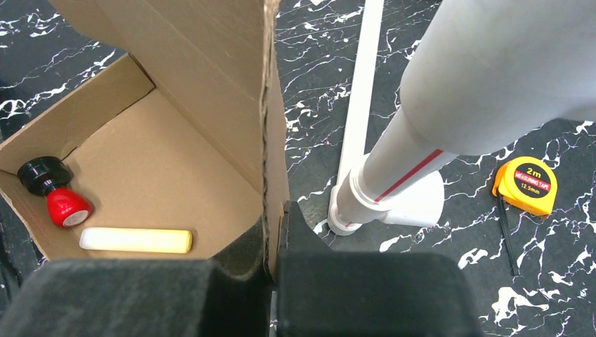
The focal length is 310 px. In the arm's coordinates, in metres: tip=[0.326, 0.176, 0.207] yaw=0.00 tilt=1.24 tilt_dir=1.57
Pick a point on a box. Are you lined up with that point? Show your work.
Box: at (164, 133)
Where the gripper would land, going straight down: (290, 251)
Error right in the picture ≈ -0.151 m
Error up in the picture ≈ 0.138 m
Picture right, in the arm's axes = (cos(yaw), sin(yaw)) = (cos(0.00), sin(0.00)) = (1.000, 0.000)
Picture up, in the arm's axes = (-sin(yaw), cos(yaw)) = (0.000, 1.000)
Move = error right × picture right + error up × picture up = -0.151 × (1.000, 0.000) + 0.138 × (0.000, 1.000) = (-0.151, 0.138) m
Target = tip + move = (0.326, 0.176) + (-0.151, 0.138) = (0.175, 0.314) m
Distance to move = √((-0.151)² + 0.138²) = 0.205 m
Lined up (within 0.02 m)? 0.205 ≥ 0.02, so no
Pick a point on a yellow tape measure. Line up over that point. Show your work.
Yellow tape measure: at (526, 185)
Where the gripper would land, going straight down: (290, 251)
Error right in the picture ≈ 0.255 m
Error up in the picture ≈ 0.062 m
Picture right, in the arm's axes = (cos(yaw), sin(yaw)) = (cos(0.00), sin(0.00)) = (1.000, 0.000)
Picture up, in the arm's axes = (-sin(yaw), cos(yaw)) = (0.000, 1.000)
Move = error right × picture right + error up × picture up = 0.255 × (1.000, 0.000) + 0.062 × (0.000, 1.000) = (0.255, 0.062) m
Target = tip + move = (0.326, 0.176) + (0.255, 0.062) = (0.581, 0.238) m
Distance to move = √(0.255² + 0.062²) = 0.262 m
Lined up before moving (within 0.02 m)? 0.262 ≥ 0.02, so no
